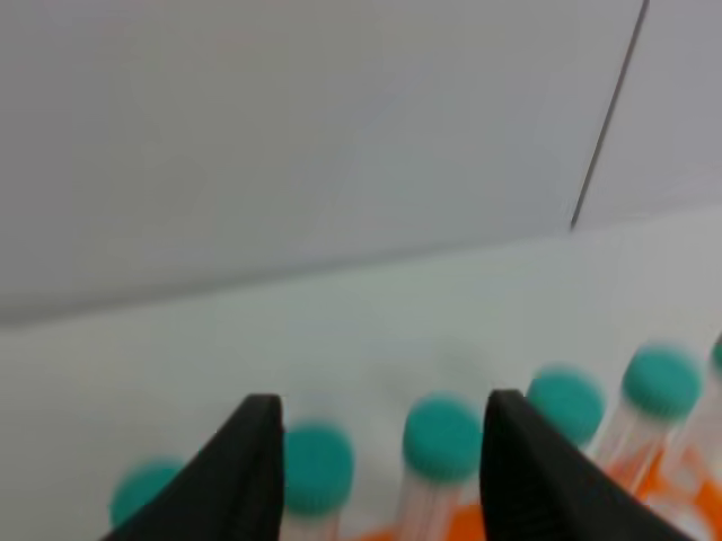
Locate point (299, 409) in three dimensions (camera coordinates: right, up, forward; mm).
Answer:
(-31, -62, 311)

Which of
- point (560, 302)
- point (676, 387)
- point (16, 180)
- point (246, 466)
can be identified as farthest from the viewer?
point (560, 302)

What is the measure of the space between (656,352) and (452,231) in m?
0.229

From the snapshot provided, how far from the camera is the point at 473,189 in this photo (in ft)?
1.333

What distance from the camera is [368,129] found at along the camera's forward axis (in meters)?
0.352

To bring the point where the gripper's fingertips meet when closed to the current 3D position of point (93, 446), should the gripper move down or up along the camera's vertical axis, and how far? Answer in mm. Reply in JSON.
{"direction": "down", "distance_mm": 41}

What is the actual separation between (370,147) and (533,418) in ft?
0.860

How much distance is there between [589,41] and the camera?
0.370m

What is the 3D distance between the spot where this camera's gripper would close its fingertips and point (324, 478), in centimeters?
3.1

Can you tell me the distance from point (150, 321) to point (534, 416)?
0.267 meters

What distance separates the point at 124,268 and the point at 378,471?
16.3 cm

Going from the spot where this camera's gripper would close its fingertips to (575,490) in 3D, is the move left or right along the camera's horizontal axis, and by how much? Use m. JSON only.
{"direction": "right", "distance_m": 0.026}

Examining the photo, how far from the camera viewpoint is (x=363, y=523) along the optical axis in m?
0.270

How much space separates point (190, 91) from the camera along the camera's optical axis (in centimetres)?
30.3

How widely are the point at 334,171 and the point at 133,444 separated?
0.542 ft

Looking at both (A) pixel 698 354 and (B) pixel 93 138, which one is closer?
(B) pixel 93 138

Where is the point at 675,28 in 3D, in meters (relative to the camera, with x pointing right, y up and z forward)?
(0.174, 0.138, 0.390)

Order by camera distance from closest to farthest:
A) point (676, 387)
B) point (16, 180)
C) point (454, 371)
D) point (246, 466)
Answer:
point (246, 466), point (676, 387), point (16, 180), point (454, 371)

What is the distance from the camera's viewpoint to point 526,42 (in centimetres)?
35.5

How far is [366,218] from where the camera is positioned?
388mm

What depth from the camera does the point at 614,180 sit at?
450mm

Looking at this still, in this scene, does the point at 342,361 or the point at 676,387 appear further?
the point at 342,361

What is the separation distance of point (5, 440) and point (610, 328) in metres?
0.299

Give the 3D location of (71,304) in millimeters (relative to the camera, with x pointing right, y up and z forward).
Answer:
(-148, -15, 346)

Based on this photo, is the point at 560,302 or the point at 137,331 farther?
the point at 560,302

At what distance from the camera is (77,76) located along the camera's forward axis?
0.921 ft

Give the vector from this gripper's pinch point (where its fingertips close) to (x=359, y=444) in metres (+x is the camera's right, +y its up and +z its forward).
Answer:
(-0.007, -0.044, 0.176)
